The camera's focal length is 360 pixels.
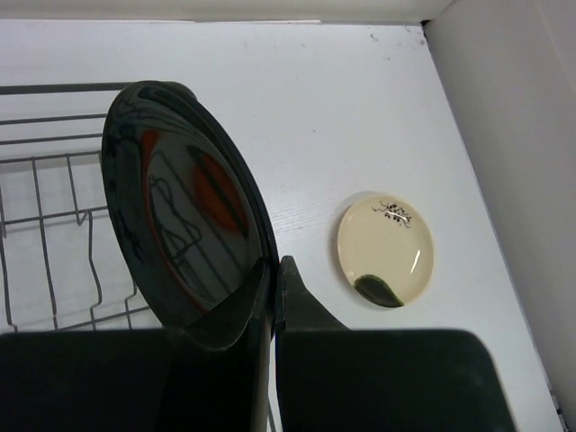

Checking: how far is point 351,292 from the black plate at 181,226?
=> about 323 millimetres
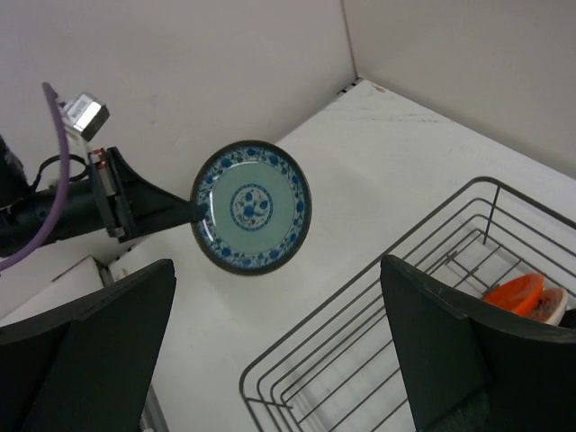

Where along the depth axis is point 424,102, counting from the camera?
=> about 714 millimetres
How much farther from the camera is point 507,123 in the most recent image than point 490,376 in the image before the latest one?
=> 556 millimetres
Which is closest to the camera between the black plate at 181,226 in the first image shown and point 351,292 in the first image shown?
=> the black plate at 181,226 in the first image shown
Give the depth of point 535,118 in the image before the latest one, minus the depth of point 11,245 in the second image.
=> 188 millimetres
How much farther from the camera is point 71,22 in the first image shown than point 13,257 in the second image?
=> 81 millimetres
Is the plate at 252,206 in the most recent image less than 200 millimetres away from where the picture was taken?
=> no
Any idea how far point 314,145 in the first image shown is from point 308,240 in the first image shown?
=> about 134 millimetres
